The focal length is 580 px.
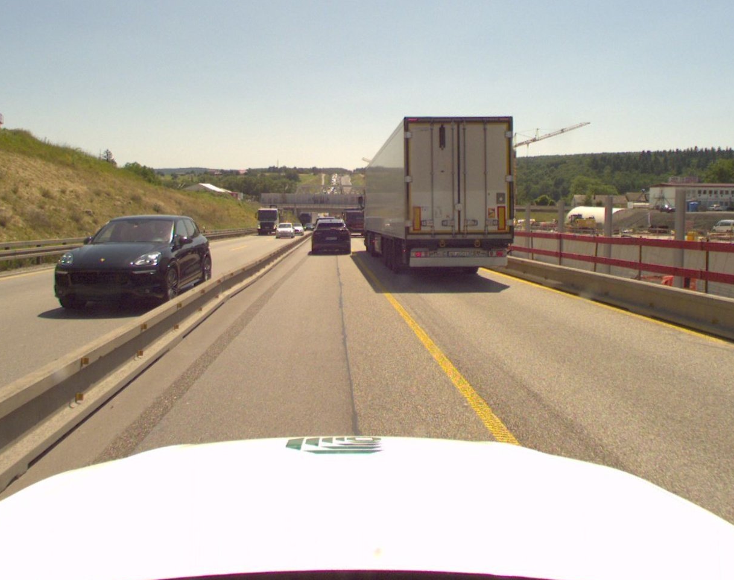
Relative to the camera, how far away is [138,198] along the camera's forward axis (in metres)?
52.6

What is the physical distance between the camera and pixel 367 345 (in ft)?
23.5

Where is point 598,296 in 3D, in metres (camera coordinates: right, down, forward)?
(4.28, 0.08, 11.34)

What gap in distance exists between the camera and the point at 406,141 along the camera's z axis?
13311mm

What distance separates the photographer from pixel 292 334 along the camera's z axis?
7.88m

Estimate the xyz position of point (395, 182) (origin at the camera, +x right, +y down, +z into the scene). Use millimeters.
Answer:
(751, -2826, 15347)

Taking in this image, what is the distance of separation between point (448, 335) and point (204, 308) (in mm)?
3783

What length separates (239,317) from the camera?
9.22 metres

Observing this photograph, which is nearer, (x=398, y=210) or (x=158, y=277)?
(x=158, y=277)

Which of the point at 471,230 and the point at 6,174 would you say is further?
the point at 6,174

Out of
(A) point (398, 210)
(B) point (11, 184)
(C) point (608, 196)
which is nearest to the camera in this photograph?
(A) point (398, 210)

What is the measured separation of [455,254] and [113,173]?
53.2 meters

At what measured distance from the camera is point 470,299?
11.4m

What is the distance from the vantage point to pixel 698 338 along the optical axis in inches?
308

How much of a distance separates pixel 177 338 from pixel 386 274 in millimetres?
9866

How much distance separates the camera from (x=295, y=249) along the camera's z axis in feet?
101

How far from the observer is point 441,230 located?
44.9ft

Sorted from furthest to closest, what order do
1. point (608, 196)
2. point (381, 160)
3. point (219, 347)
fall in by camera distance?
point (608, 196) > point (381, 160) > point (219, 347)

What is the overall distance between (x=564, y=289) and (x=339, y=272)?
21.6ft

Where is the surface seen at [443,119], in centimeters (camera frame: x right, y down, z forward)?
(177, -392, 1337)

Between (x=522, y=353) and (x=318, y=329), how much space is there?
2786 millimetres

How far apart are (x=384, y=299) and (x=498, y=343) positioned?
13.7ft

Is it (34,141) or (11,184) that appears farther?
(34,141)
